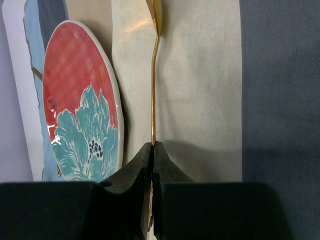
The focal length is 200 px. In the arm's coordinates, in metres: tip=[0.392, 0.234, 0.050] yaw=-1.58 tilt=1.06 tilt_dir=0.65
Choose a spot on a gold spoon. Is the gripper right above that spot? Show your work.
Gold spoon: pixel (153, 90)
Going straight down, the gripper lands at: (161, 145)
Gap right in the picture ~ 0.002 m
Gap up in the picture ~ 0.042 m
Picture right, in the arm's axes = (cos(yaw), sin(yaw)) = (cos(-1.58), sin(-1.58)) = (-0.009, -1.000)
Picture up, in the arm's axes = (-sin(yaw), cos(yaw)) = (1.000, -0.009)
Move = gap right * picture right + gap up * picture up = 0.002 * (-0.009, -1.000) + 0.042 * (1.000, -0.009) = (0.042, -0.002) m
Target = tip + move = (0.392, 0.234) + (0.042, -0.002) = (0.434, 0.232) m
Length of the move = sqrt(0.042**2 + (-0.002)**2) = 0.042 m
Lined up (within 0.02 m)? 0.042 >= 0.02, so no
